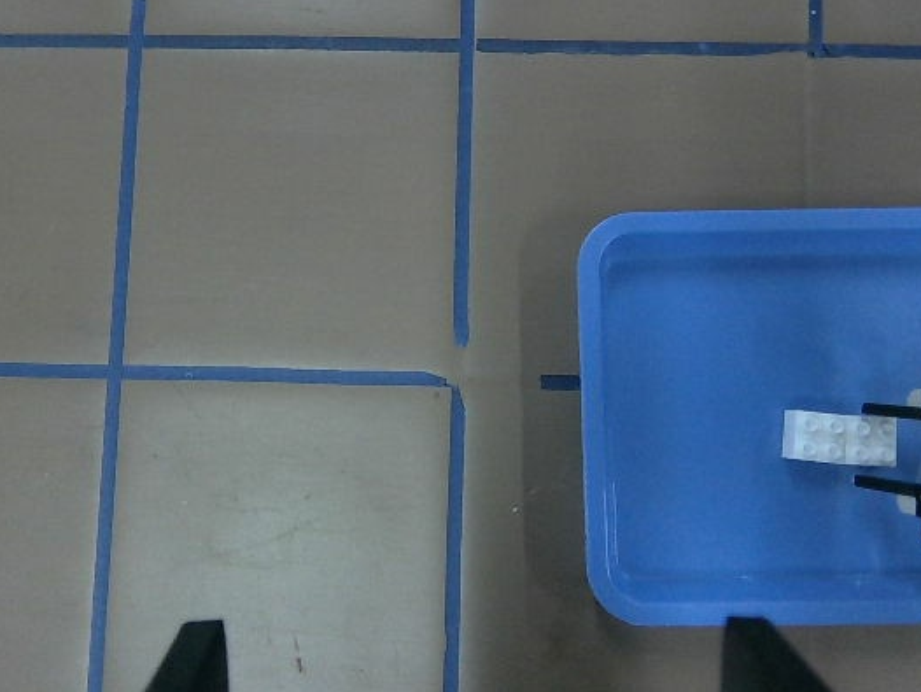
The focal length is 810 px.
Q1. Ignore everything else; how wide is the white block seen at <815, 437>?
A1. The white block seen at <815, 437>: about 3.2 centimetres.

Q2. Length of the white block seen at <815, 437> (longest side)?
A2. About 7.0 centimetres, I think.

